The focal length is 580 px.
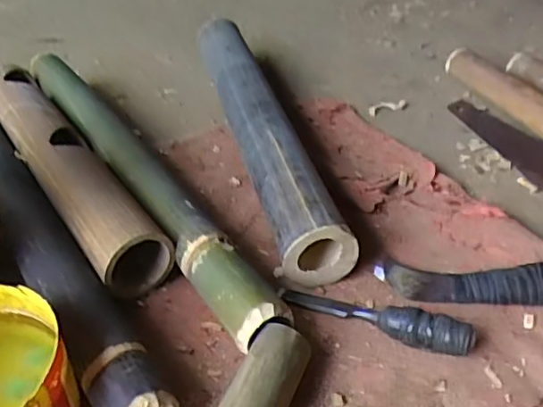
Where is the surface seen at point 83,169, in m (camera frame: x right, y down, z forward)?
(-0.217, -0.040, 0.664)

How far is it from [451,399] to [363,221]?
0.802 ft

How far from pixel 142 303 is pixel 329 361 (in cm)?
20.3

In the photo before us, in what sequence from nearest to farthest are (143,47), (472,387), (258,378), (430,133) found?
(258,378)
(472,387)
(430,133)
(143,47)

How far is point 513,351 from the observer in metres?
0.560

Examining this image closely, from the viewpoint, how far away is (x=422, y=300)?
61.2cm

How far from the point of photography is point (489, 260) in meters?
0.645

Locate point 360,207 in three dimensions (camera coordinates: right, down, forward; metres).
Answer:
(0.111, 0.005, 0.719)

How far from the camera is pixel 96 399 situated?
48.1 cm

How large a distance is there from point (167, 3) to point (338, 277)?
3.297ft

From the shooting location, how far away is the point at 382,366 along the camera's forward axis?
21.61 inches

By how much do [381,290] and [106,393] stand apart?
0.304 meters

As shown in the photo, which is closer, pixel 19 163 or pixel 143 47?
pixel 19 163

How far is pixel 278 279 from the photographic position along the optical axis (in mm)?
639

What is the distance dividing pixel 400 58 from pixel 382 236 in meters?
0.533

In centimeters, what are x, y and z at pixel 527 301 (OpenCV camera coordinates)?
(26.5, 10.1, 59.5)

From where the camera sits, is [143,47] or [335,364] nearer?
[335,364]

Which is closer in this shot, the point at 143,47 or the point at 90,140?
the point at 90,140

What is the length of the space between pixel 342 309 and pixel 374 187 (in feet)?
0.677

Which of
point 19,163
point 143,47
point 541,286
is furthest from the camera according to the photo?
point 143,47

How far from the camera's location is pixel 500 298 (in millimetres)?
598

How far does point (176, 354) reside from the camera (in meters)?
0.554

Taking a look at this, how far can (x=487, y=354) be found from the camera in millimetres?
555
